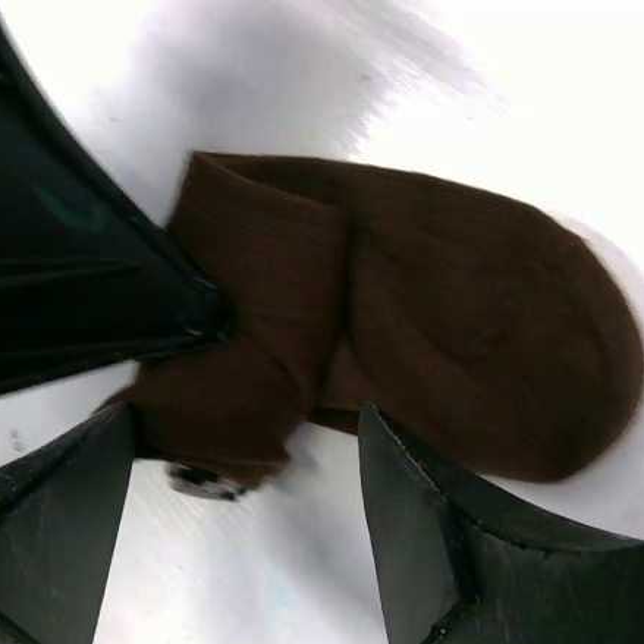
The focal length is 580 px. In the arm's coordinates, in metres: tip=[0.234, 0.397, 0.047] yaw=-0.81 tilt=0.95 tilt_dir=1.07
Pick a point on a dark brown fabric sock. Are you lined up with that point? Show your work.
Dark brown fabric sock: pixel (417, 294)
Going straight down, the gripper lands at: (251, 418)
Gap right in the image ≈ 0.041 m
Gap up in the image ≈ 0.033 m
Image right, in the arm's axes = (cos(yaw), sin(yaw)) = (cos(-0.81), sin(-0.81)) = (0.689, -0.724)
Image up, in the arm's axes = (-sin(yaw), cos(yaw)) = (0.724, 0.689)
Move = gap right * image right + gap up * image up = 0.041 * (0.689, -0.724) + 0.033 * (0.724, 0.689) = (0.052, -0.007) m
New position = tip + move = (0.234, 0.397) + (0.052, -0.007) = (0.286, 0.390) m
Distance to move = sqrt(0.052^2 + (-0.007)^2) = 0.052 m
Lined up (within 0.02 m)? 0.052 >= 0.02, so no
